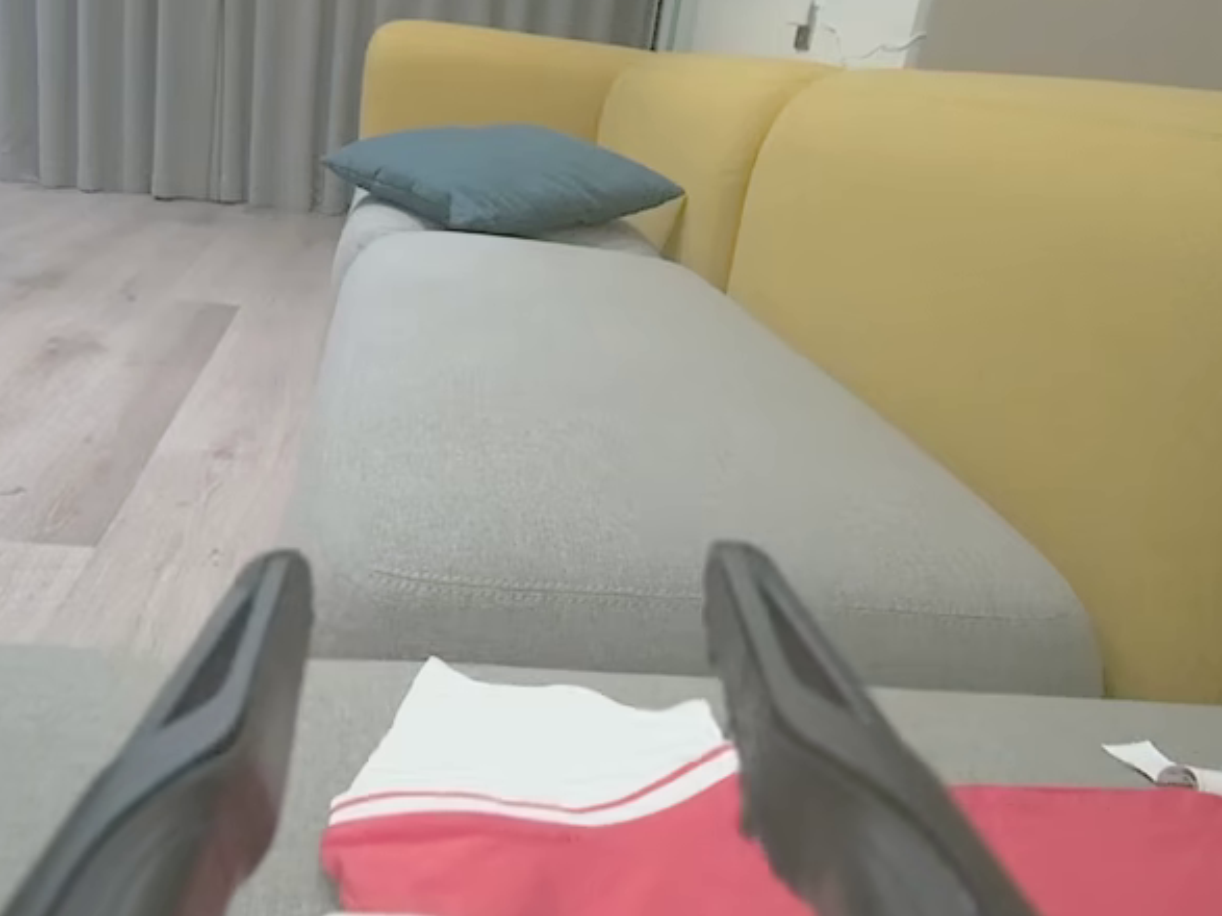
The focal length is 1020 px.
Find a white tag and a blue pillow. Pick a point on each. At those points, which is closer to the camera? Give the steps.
White tag: pixel (1162, 771), depth: about 44.0 cm
Blue pillow: pixel (506, 177), depth: about 168.3 cm
Depths: 44.0 < 168.3
Closer to the camera: white tag
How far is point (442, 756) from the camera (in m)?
0.394
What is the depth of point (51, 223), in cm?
293.3
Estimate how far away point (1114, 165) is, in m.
0.811
